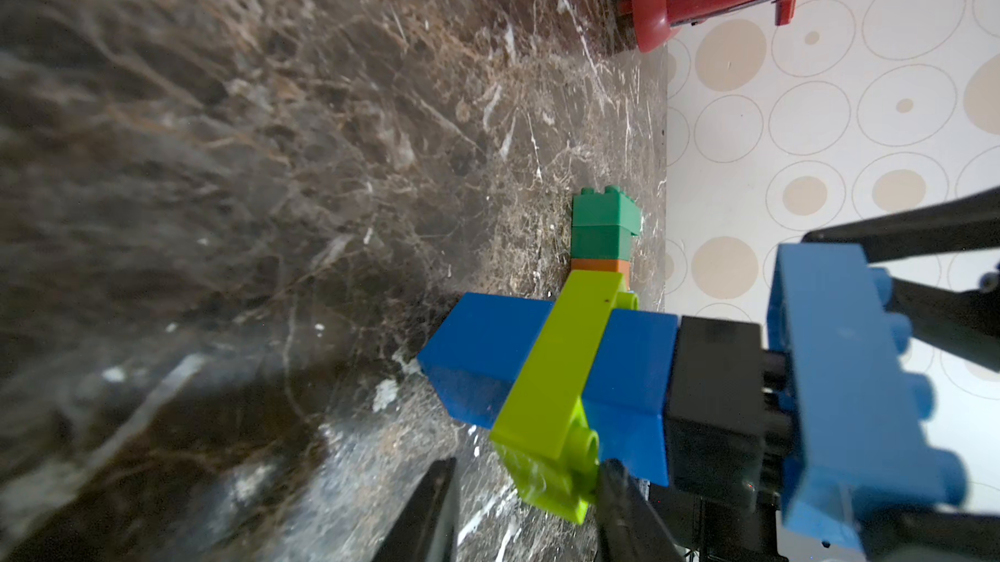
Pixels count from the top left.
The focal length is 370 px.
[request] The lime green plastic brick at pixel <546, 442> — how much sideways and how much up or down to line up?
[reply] 5 millimetres to the right; 14 millimetres up
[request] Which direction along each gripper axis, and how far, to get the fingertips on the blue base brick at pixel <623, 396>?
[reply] 24 millimetres to the right; 22 millimetres up; 5 millimetres forward
